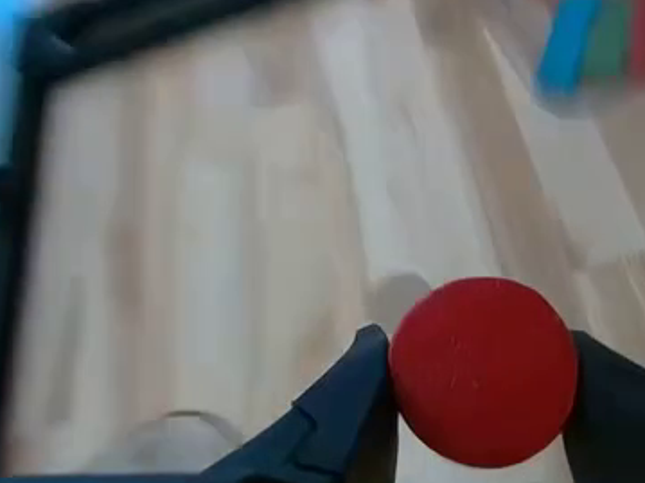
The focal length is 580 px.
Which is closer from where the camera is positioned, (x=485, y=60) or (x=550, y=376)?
(x=550, y=376)

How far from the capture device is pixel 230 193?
418 millimetres

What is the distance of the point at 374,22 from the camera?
442mm

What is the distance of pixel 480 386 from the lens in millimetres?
89

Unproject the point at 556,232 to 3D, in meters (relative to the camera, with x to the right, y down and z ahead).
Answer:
(0.131, -0.005, 0.312)

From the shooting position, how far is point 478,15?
407 millimetres

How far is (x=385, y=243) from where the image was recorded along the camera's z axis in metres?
0.353

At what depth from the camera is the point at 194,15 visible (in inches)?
19.92

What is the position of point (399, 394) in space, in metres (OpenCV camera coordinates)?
(0.012, 0.024, 0.092)

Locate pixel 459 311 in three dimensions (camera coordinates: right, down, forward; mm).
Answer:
(22, 12, 93)

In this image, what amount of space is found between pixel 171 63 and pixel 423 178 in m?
0.257

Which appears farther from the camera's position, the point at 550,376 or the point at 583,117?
the point at 583,117

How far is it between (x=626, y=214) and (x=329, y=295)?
0.177 meters

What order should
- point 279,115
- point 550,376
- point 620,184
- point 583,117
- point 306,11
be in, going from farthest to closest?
point 306,11 → point 279,115 → point 583,117 → point 620,184 → point 550,376

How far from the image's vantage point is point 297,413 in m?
0.073

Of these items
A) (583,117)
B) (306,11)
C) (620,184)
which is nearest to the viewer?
(620,184)

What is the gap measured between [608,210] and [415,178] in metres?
0.119

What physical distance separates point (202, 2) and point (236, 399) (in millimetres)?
330

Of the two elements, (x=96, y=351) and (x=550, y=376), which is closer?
(x=550, y=376)

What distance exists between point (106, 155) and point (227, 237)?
147 mm

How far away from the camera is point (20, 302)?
0.444 m

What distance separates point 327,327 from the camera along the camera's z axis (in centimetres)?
34.3

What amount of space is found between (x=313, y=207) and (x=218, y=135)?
109mm
